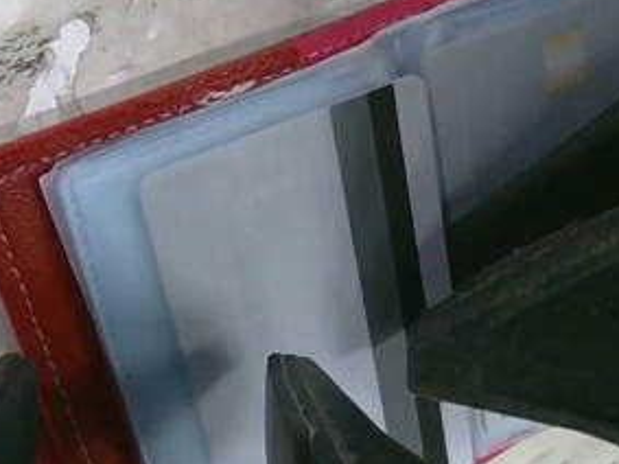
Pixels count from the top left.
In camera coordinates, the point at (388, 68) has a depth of 16.3 centimeters.
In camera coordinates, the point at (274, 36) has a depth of 16.1 centimeters.
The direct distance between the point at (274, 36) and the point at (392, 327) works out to 5.7 centimeters.
